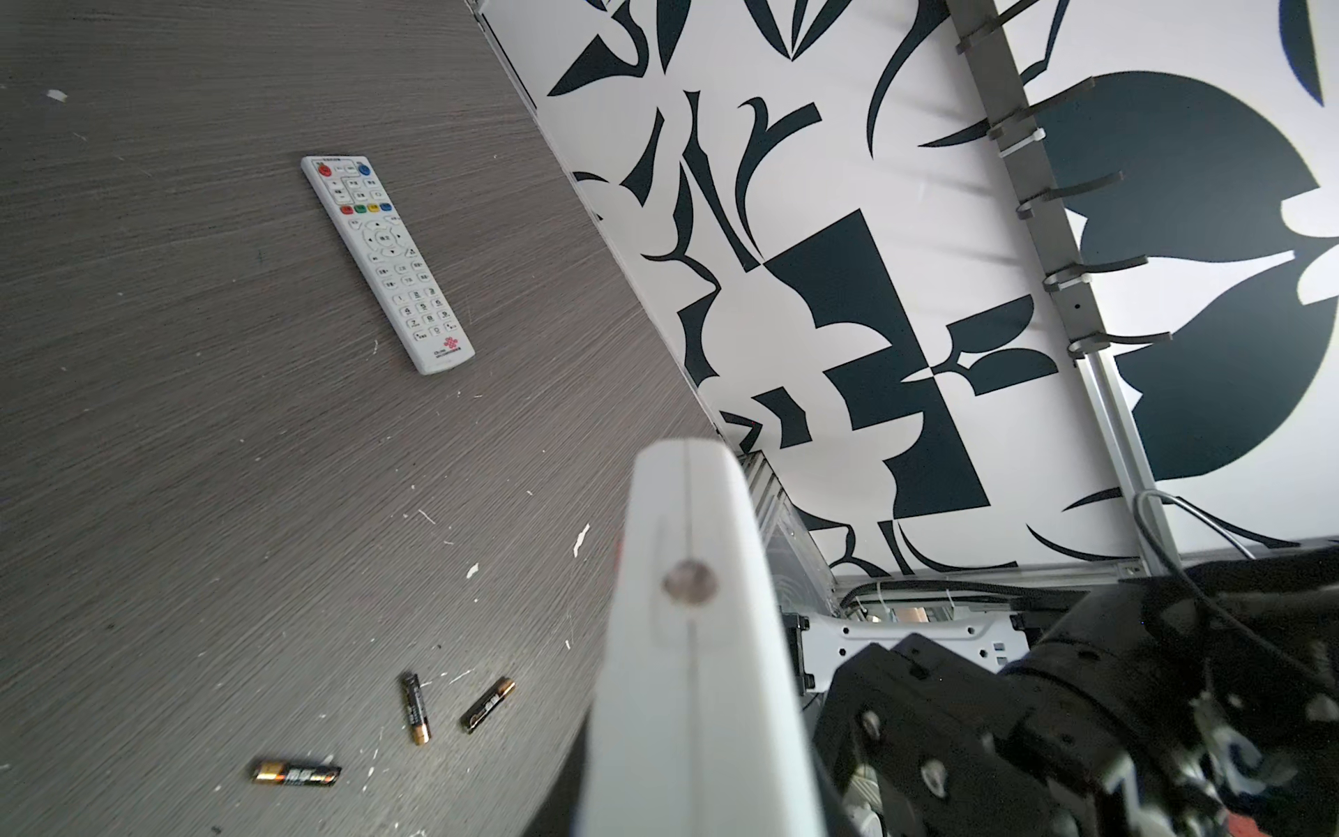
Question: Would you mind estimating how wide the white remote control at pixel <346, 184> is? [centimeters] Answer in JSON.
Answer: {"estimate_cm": 4.8}

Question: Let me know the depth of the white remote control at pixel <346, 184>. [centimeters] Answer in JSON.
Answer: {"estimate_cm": 38.4}

